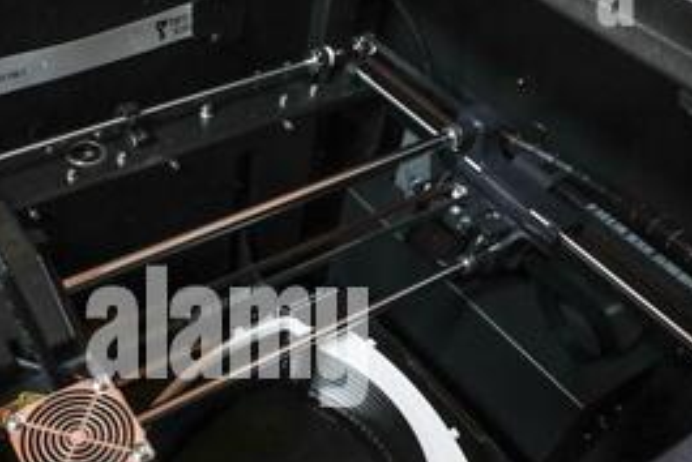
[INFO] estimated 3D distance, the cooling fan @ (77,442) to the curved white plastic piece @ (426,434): 18.0 centimetres
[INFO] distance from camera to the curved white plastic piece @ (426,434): 45.5 centimetres
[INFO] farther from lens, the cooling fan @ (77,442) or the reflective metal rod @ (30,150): The reflective metal rod
